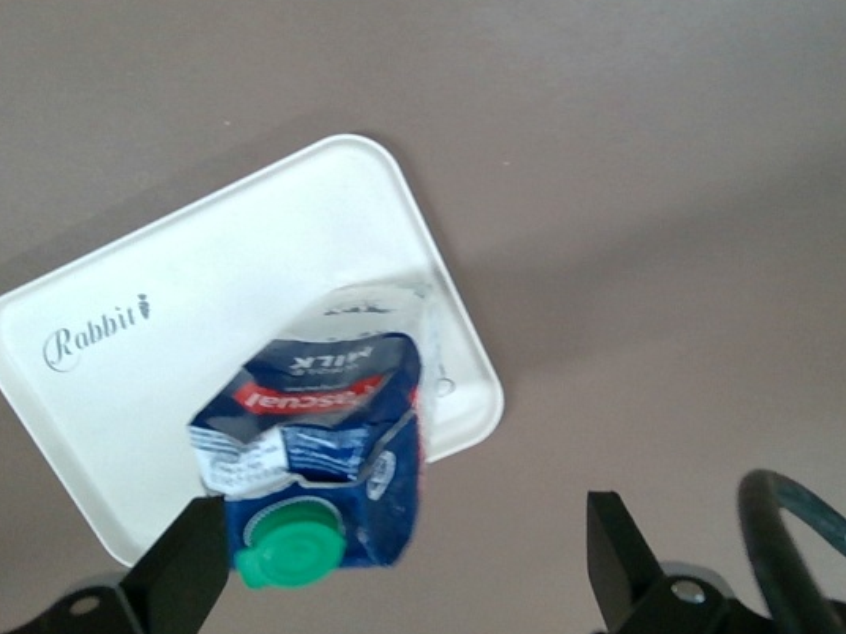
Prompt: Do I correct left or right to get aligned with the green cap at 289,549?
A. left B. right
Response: A.

